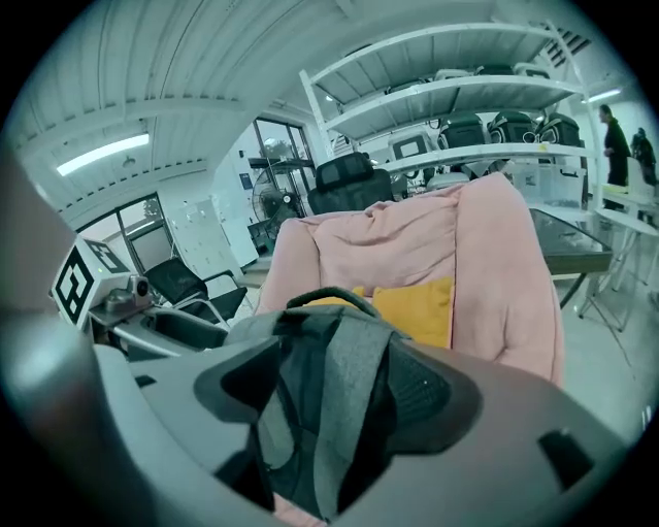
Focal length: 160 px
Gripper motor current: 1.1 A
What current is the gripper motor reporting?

1.1 A

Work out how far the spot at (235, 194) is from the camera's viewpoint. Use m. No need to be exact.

About 3.5 metres.

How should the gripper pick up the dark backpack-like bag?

Grasp it firmly by the loop handle at its top and lift slowly in case it is heavy.

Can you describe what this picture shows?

A fisheye view of a workshop-like room shows a grey bag on a padded pink seat with a yellow cushion, with office chairs, a fan, loaded shelves and people in the background.

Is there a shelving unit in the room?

Yes, there is a tall white shelving unit at the back.

